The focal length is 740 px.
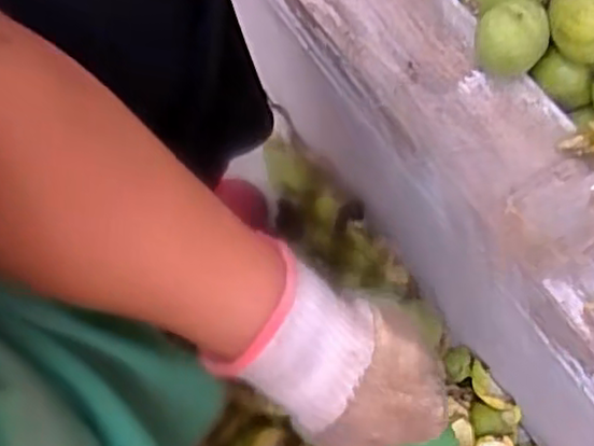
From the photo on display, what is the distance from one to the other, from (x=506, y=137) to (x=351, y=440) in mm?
221

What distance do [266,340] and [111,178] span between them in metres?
0.10

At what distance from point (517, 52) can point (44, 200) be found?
11.42 inches

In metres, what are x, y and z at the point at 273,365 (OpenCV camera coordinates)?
(-0.010, 0.065, 0.336)

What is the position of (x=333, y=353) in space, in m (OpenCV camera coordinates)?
(0.017, 0.062, 0.344)

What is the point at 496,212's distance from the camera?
0.45 meters

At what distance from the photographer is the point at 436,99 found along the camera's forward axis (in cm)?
48.0

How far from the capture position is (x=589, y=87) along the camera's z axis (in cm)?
46.6

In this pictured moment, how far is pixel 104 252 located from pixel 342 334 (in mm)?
115

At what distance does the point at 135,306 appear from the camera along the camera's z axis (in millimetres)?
321

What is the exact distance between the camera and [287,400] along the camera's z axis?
0.35 m

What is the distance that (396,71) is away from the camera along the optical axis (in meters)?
0.49

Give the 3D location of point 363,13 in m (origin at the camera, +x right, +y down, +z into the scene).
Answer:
(0.046, -0.140, 0.518)

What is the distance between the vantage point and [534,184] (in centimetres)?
44.7

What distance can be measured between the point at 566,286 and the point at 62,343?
0.905 feet

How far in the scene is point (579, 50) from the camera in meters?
0.45

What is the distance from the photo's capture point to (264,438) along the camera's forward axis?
0.60 meters
